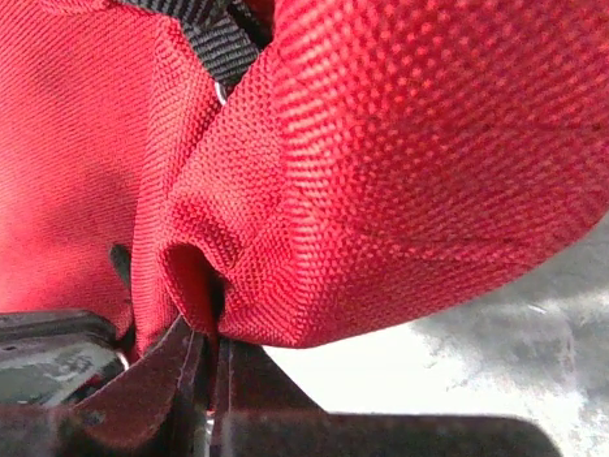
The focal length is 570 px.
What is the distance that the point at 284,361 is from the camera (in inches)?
7.16

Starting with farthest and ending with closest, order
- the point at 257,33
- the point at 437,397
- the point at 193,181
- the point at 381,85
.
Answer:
the point at 437,397
the point at 193,181
the point at 257,33
the point at 381,85

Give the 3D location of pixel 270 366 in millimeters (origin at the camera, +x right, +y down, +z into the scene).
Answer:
(-6, 23, 96)

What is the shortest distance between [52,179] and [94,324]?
0.048 meters

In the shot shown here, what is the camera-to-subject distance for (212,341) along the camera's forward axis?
0.111m

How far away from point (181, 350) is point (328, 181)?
0.046 metres

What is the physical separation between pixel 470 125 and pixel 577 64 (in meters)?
0.012

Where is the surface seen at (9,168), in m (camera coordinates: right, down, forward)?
(-0.094, -0.019, 0.170)

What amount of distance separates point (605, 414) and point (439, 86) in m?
0.084

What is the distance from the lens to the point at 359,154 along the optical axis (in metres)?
0.071

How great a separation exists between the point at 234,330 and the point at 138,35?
0.255 ft

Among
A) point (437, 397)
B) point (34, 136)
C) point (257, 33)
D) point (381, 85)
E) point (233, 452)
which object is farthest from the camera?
point (34, 136)

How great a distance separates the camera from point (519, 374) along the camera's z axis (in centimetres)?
12.2

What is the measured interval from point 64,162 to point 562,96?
0.144 metres

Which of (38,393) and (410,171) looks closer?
(410,171)

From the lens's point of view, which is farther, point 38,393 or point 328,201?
point 38,393

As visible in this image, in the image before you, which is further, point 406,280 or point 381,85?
point 406,280

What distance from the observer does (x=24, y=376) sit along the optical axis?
0.493ft

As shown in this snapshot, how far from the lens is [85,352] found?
0.515ft

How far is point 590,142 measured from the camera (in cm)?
6.9

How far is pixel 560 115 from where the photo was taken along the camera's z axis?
0.215 feet

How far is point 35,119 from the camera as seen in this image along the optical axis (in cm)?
16.1

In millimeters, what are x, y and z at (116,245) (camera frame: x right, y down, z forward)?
(-62, 5, 179)
